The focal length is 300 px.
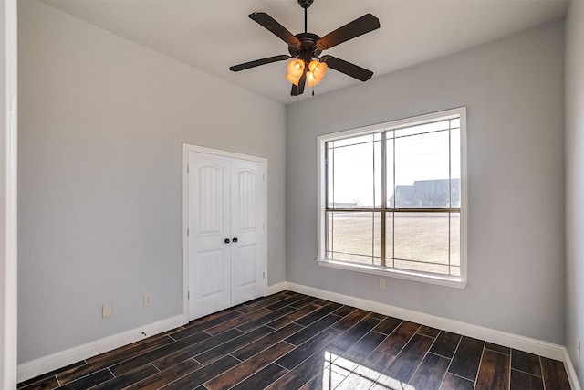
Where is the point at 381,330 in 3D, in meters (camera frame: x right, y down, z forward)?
(0.99, 1.49, 3.31)

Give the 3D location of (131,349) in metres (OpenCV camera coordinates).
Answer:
(-1.55, 1.49, 2.89)

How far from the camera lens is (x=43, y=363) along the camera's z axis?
2.47 metres

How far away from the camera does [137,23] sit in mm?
2777

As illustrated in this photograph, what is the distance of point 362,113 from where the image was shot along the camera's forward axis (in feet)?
13.2

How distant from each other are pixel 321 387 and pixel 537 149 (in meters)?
2.85

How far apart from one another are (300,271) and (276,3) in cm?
355

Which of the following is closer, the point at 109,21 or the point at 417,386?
the point at 417,386

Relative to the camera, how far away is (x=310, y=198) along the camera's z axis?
4.56m

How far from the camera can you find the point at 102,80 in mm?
2867

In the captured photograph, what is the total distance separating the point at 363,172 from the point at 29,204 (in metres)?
3.57

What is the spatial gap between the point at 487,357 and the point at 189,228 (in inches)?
129

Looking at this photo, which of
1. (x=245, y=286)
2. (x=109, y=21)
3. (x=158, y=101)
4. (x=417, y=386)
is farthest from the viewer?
(x=245, y=286)

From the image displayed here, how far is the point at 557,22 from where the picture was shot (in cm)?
270

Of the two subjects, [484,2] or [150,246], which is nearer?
[484,2]

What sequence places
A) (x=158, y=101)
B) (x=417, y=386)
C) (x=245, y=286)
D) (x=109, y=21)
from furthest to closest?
(x=245, y=286)
(x=158, y=101)
(x=109, y=21)
(x=417, y=386)

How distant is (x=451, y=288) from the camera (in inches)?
128

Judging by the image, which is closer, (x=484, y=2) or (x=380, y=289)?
(x=484, y=2)

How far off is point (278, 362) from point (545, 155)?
306 centimetres

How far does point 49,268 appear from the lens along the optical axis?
2.53m

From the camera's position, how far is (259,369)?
2549 mm

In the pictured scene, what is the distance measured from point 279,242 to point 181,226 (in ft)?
5.73

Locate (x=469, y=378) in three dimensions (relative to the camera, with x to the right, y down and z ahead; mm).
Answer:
(1432, 1479, 2416)
